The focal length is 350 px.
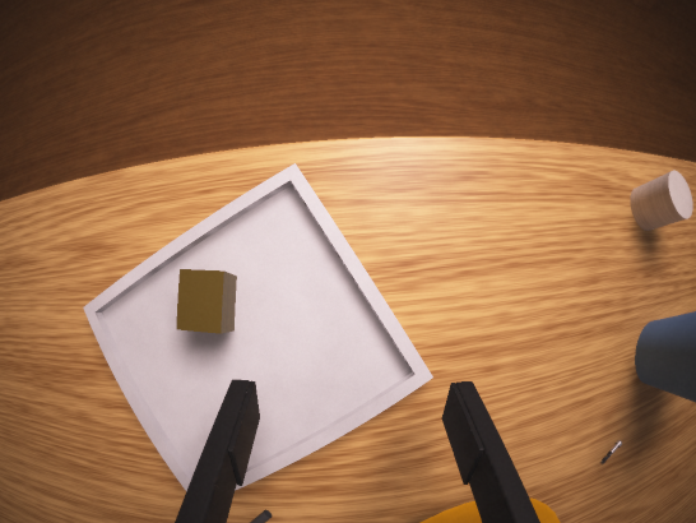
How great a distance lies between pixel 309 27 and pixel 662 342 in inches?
53.76

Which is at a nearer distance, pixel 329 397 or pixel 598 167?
pixel 329 397

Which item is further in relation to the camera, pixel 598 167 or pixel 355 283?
pixel 598 167

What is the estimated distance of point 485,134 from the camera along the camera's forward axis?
3.486 feet

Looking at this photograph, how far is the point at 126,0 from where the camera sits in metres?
1.097

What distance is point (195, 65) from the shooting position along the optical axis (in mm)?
1046

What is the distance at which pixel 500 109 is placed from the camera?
108.4cm

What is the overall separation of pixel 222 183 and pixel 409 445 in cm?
20.2

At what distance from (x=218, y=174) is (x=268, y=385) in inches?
5.32

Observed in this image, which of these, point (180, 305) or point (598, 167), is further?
point (598, 167)

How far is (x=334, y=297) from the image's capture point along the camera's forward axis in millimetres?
197

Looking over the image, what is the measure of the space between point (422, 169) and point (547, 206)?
97 millimetres

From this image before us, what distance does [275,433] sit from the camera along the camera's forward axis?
0.184 meters

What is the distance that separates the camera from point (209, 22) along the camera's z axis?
1.081 m

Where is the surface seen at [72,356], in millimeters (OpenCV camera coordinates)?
(-194, 68, 183)

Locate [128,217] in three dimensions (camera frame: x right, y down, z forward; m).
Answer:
(-0.148, -0.030, 0.199)

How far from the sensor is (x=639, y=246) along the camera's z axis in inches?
8.64
